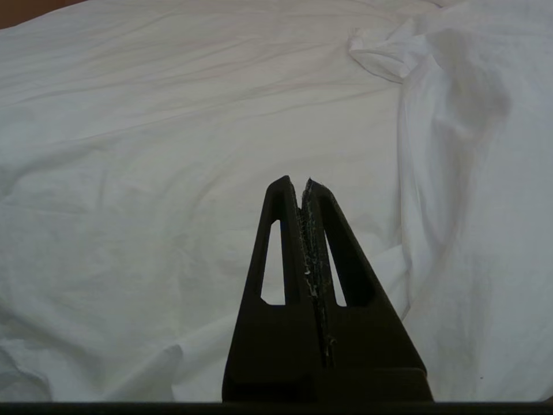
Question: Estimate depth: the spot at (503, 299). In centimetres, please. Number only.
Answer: 28.9

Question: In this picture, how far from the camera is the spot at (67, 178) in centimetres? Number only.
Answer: 39.3

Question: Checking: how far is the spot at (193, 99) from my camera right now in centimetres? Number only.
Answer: 48.0

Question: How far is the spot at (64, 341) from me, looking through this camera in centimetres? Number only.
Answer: 37.5

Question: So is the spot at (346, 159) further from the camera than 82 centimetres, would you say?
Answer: No.

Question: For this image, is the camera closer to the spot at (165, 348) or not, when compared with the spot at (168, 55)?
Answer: Yes.

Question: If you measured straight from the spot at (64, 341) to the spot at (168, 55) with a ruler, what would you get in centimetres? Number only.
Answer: 50.7

